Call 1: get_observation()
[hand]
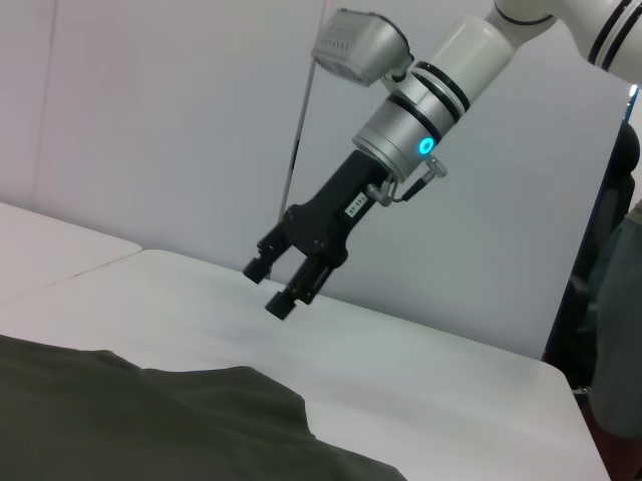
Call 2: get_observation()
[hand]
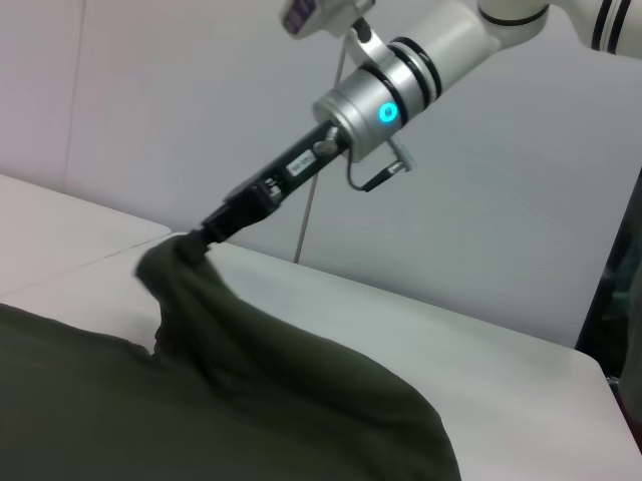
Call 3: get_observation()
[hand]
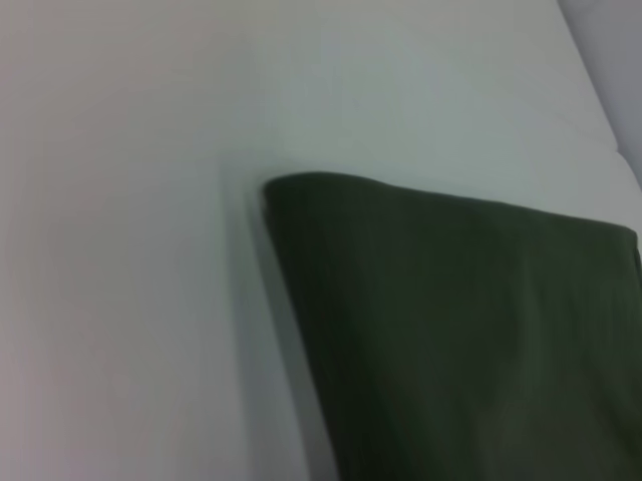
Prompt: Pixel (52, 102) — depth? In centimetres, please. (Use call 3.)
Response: It's about 18.9 cm away.

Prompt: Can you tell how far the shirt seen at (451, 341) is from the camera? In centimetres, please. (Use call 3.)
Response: Looks like 28.6 cm.

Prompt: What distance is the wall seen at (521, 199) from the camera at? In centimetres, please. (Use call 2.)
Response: Around 79.2 cm.

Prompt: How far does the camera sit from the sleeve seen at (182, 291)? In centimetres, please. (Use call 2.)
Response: Roughly 48.1 cm.

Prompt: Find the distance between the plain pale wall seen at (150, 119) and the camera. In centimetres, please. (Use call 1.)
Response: 87.5 cm.

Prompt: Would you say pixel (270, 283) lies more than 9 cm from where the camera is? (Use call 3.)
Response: yep

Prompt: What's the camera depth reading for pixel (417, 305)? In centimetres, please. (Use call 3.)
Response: That's 27.8 cm.

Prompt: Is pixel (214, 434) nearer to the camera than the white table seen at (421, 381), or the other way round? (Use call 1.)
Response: Pixel (214, 434) is the nearer one.

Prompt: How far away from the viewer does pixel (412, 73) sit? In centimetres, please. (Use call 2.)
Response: Roughly 48.0 cm.

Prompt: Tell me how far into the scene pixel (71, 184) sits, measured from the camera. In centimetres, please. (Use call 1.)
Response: I'd estimate 92.2 cm.

